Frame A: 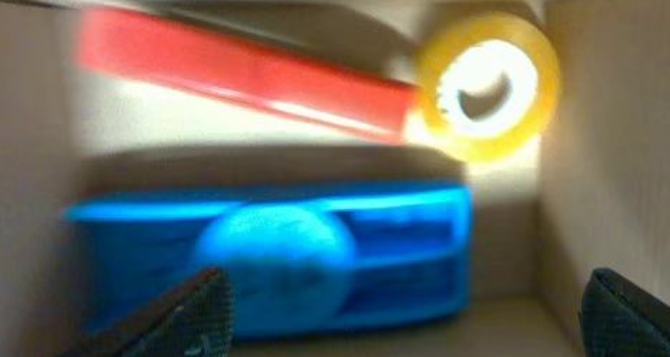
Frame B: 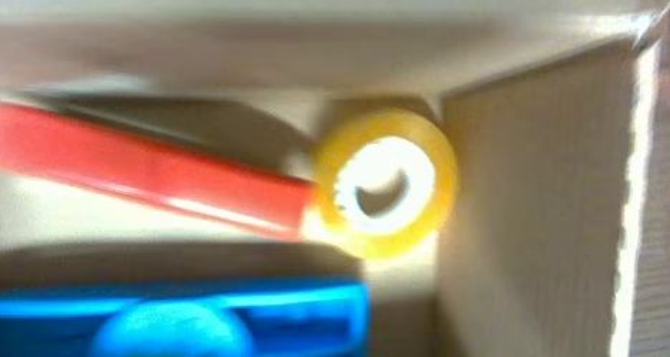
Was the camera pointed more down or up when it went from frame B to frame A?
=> down
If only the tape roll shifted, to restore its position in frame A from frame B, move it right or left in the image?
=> right
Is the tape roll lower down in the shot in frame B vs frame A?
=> yes
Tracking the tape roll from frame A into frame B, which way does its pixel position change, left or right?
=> left
